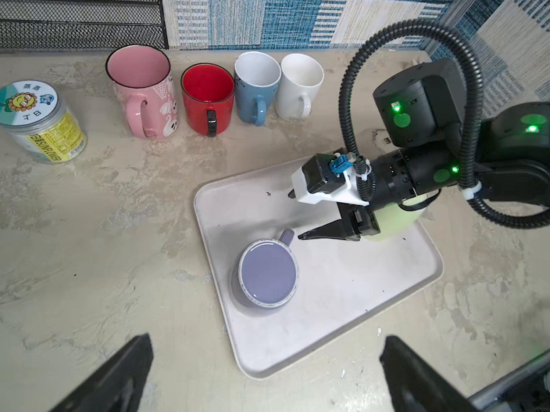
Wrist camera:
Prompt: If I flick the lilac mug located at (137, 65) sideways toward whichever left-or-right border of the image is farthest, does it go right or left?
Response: right

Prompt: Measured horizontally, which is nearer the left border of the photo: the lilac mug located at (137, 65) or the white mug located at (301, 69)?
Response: the lilac mug

